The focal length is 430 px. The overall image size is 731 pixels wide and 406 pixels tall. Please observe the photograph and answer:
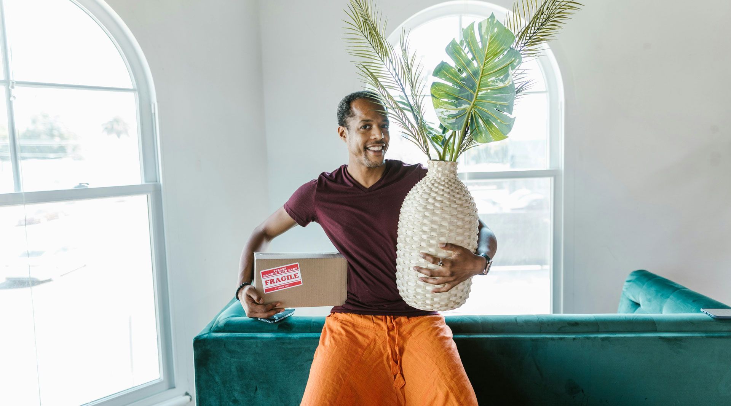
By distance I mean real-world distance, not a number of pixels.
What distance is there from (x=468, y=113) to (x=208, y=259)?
5.34 ft

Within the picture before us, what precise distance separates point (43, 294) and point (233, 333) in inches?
32.8

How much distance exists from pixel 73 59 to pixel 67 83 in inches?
4.2

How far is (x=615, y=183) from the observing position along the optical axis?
2.46 meters

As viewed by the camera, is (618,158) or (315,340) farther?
(618,158)

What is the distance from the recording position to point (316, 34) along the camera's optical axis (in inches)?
96.3

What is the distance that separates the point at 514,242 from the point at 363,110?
1.67m

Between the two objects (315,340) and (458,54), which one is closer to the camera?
(458,54)

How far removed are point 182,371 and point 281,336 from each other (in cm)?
98

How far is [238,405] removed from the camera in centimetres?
144

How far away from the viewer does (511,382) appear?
141 centimetres

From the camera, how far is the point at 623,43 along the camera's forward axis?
2369 millimetres

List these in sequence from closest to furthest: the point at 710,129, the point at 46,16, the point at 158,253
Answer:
the point at 46,16 → the point at 158,253 → the point at 710,129

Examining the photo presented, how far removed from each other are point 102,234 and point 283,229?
0.87m

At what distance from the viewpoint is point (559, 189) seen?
99.6 inches

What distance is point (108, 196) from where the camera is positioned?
1850mm

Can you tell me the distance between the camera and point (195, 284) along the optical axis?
211 centimetres

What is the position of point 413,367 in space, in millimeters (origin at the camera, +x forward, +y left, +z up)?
(1202, -134, -461)

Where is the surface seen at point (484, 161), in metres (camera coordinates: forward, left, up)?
(2.58, -0.71, 0.25)

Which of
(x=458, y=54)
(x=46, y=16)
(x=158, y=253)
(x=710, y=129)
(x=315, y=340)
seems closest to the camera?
(x=458, y=54)

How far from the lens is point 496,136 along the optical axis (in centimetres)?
107

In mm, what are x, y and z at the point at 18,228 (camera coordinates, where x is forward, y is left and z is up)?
(1574, 1270, -92)

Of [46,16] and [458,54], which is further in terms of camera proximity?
[46,16]
